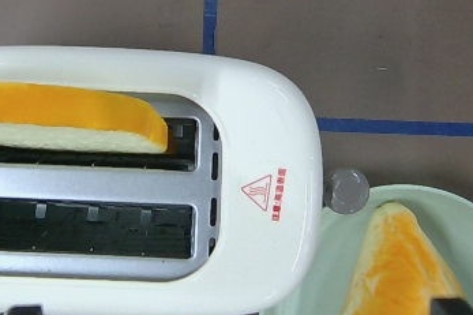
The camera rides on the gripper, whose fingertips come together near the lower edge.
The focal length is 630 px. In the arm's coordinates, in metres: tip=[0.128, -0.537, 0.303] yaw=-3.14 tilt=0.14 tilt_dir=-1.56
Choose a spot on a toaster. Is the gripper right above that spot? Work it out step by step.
Toaster: pixel (199, 229)
Where the gripper would land: (212, 215)
Offset right in the picture ≈ -0.006 m
Offset up in the picture ≈ -0.007 m
Picture right, in the arm's axes = (cos(yaw), sin(yaw)) = (cos(-3.14), sin(-3.14)) = (-1.000, -0.002)
Picture up, in the arm's axes = (-sin(yaw), cos(yaw)) = (0.002, -1.000)
Move = offset right × picture right + offset up × picture up = -0.006 × (-1.000, -0.002) + (-0.007) × (0.002, -1.000) = (0.006, 0.007) m
New position = tip + move = (0.128, -0.537) + (0.006, 0.007) = (0.134, -0.530) m
Length of the move = √(0.006² + 0.007²) = 0.009 m
Lined up (within 0.02 m)? 0.009 < 0.02, so yes
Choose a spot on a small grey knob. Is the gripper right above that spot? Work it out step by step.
Small grey knob: pixel (348, 188)
Where the gripper would land: (212, 215)
Offset right in the picture ≈ 0.071 m
Offset up in the picture ≈ 0.008 m
Picture right, in the arm's axes = (cos(yaw), sin(yaw)) = (cos(-3.14), sin(-3.14)) = (-1.000, -0.002)
Picture up, in the arm's axes = (-sin(yaw), cos(yaw)) = (0.002, -1.000)
Move = offset right × picture right + offset up × picture up = 0.071 × (-1.000, -0.002) + 0.008 × (0.002, -1.000) = (-0.071, -0.008) m
New position = tip + move = (0.128, -0.537) + (-0.071, -0.008) = (0.057, -0.545) m
Length of the move = √((-0.071)² + (-0.008)²) = 0.071 m
Lined up (within 0.02 m)? 0.071 ≥ 0.02, so no
